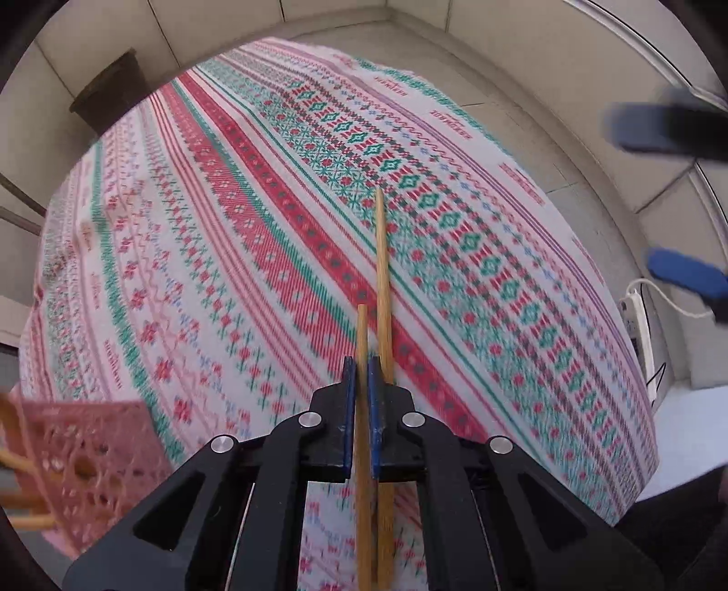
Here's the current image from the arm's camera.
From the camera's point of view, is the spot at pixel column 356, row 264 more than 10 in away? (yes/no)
No

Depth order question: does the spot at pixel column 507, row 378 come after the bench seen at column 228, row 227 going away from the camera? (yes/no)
No

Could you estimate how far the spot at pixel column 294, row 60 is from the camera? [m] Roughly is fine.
About 0.20 m

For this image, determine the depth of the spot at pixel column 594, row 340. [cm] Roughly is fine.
About 12 cm

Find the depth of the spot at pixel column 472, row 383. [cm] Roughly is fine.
About 12 cm

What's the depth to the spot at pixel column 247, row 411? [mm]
About 122 mm

